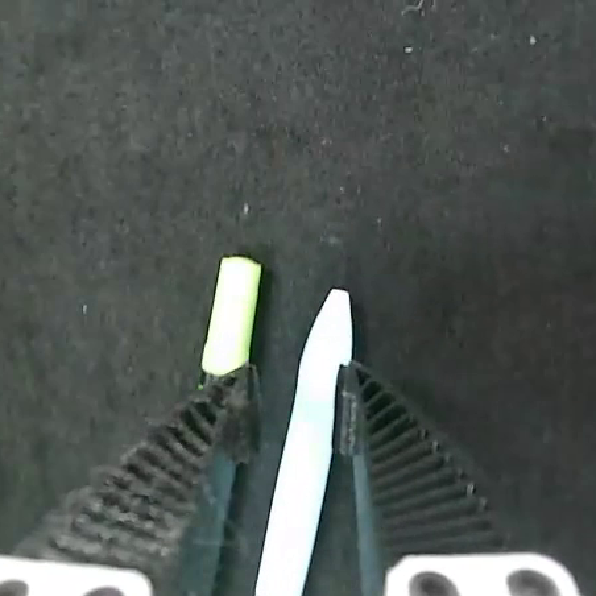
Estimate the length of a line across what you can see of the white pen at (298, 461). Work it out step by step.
Physical span ~ 1.1 cm
Edges: (281, 458), (329, 468)
Span in the image = sqrt((329 - 281)**2 + (468 - 458)**2) = 49 px
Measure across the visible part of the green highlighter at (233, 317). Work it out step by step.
Physical span ~ 1.0 cm
Edges: (211, 313), (255, 321)
Span in the image = sqrt((255 - 211)**2 + (321 - 313)**2) = 45 px
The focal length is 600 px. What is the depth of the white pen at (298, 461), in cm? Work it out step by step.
Distance from the camera = focal length * physical span / span in the image = 600 * 1.1 / 49 = 13.5 cm
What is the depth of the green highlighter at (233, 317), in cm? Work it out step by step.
Distance from the camera = focal length * physical span / span in the image = 600 * 1.0 / 45 = 13.3 cm
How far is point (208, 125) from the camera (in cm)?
13.8
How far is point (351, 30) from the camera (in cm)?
13.2
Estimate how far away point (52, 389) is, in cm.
14.9
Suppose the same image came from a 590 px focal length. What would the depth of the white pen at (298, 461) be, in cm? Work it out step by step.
Distance from the camera = focal length * physical span / span in the image = 590 * 1.1 / 49 = 13.2 cm
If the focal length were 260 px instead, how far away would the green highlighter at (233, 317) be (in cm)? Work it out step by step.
Distance from the camera = focal length * physical span / span in the image = 260 * 1.0 / 45 = 5.8 cm
